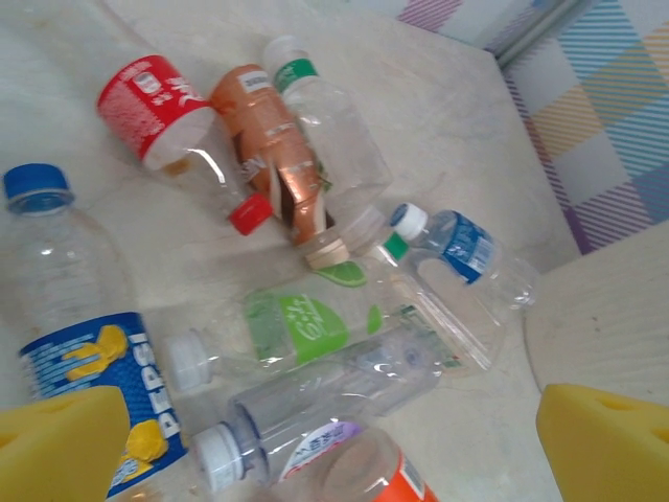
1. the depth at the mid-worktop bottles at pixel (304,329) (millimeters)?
251 mm
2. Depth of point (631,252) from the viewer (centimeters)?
39 cm
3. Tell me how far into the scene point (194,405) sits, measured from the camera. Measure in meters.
0.26 m
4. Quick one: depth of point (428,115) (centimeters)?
52 cm
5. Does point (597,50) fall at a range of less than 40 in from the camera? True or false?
True
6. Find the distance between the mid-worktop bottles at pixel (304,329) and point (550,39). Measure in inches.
27 in
